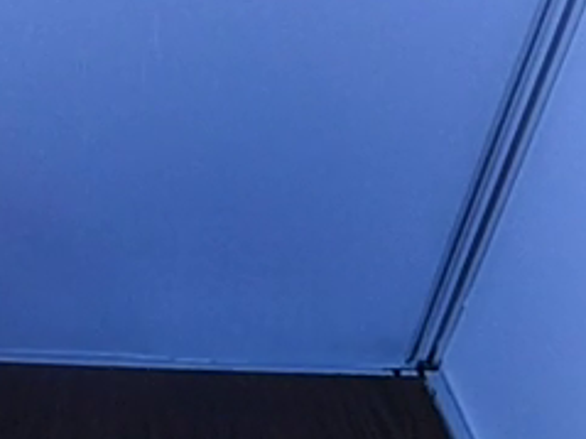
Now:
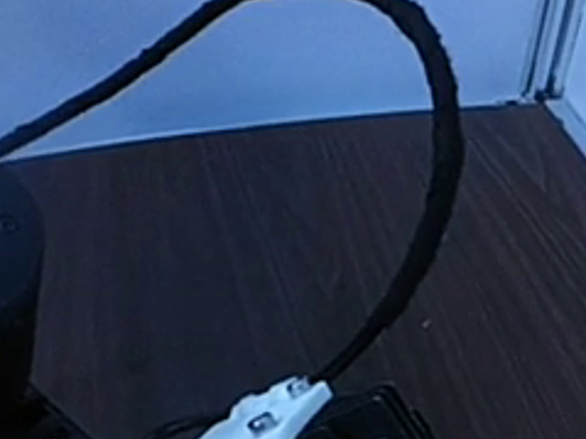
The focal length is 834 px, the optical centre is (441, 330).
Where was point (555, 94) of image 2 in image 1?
[434, 365]
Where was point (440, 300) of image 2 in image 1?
out of view
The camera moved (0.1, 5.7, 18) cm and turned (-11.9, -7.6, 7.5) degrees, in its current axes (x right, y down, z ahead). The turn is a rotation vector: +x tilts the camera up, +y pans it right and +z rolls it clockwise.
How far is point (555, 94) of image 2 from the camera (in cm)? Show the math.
In image 1: (434, 365)
Lens distortion: too large to triangulate
Estimated depth ≈ 76.5 cm
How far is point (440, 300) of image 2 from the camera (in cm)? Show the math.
In image 1: out of view, so can't triangulate
Estimated depth ≈ 53.6 cm
